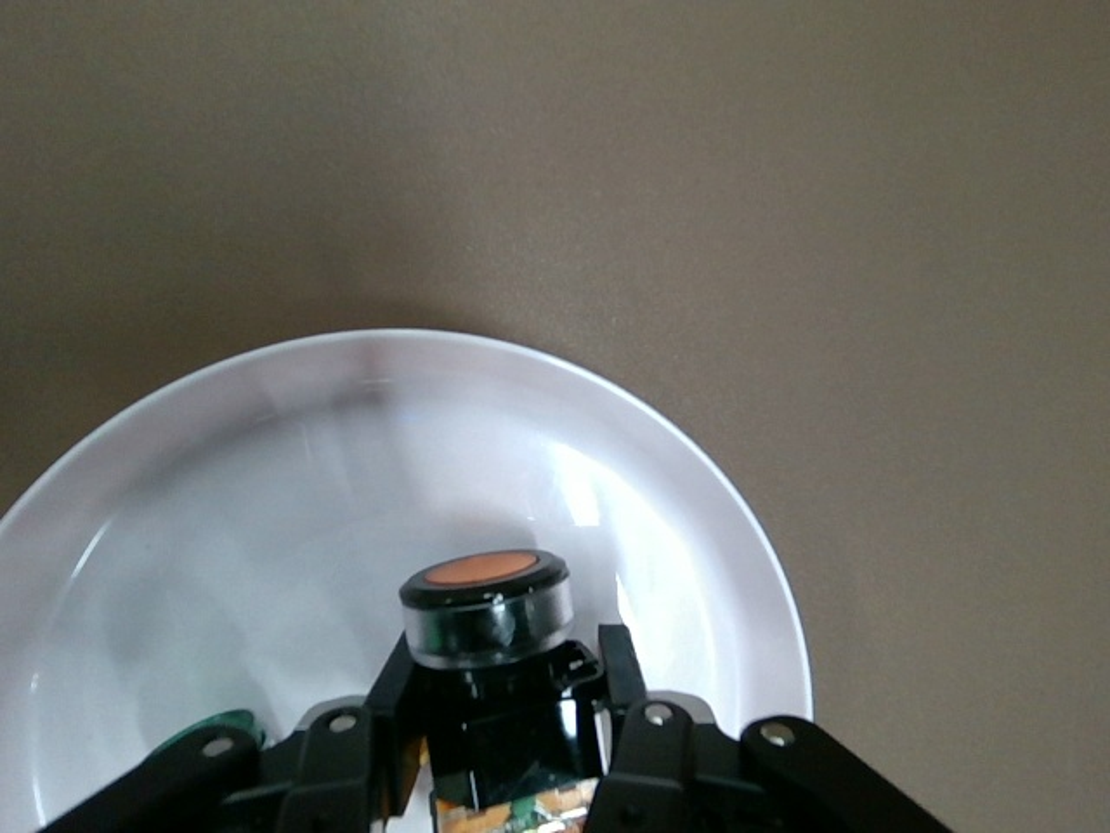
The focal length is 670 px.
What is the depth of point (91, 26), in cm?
13.6
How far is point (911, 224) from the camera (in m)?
0.171
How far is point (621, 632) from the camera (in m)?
0.156
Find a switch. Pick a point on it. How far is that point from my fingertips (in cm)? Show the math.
Where the fingertips would meet: at (514, 663), depth ≈ 16.4 cm
Switch: at (488, 608), depth ≈ 12.3 cm
Ahead = object depth - fingertip depth = 12.3 - 16.4 = -4.1 cm
Right of the fingertips ≈ -0.2 cm
Down from the fingertips ≈ -2.5 cm
Straight-line distance = sqrt(ahead^2 + right^2 + down^2) = sqrt((-4.1)^2 + (-0.2)^2 + (-2.5)^2) = 4.8 cm
